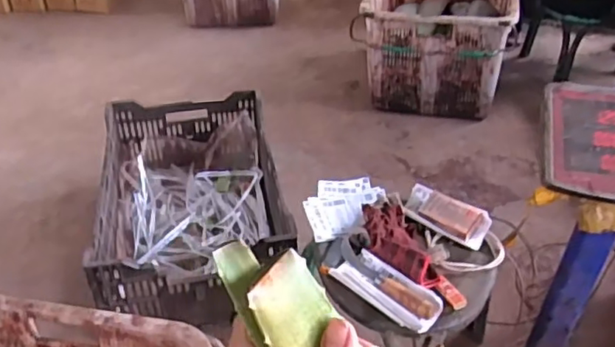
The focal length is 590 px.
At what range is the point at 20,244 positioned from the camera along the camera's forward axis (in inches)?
58.42

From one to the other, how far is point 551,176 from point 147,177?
1077mm

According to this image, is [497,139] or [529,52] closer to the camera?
[497,139]

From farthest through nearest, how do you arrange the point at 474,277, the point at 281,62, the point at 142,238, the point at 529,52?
the point at 529,52 > the point at 281,62 > the point at 142,238 > the point at 474,277

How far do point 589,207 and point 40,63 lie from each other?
88.42 inches

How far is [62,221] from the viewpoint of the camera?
1542mm

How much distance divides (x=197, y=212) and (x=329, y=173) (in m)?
0.426

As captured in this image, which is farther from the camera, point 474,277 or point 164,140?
point 164,140

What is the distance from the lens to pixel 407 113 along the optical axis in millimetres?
2047

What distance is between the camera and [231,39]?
2.598m

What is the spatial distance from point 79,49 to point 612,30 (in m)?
2.209

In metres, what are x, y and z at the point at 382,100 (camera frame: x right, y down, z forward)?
(0.259, -0.254, 2.040)

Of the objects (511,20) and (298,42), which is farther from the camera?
(298,42)

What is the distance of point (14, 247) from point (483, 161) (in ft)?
4.411

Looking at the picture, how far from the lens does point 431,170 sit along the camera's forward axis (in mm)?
1777

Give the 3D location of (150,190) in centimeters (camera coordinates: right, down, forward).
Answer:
(-39.7, 4.2, 148.6)

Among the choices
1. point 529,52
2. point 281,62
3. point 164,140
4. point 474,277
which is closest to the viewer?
point 474,277

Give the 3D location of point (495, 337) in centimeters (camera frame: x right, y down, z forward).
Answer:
(39.2, 34.2, 123.1)

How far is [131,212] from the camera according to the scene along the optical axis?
1477 mm

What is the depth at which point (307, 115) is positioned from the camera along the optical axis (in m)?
2.124

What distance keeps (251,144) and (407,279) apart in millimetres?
872

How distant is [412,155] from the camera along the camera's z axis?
1809mm

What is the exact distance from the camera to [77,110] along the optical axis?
7.008 feet
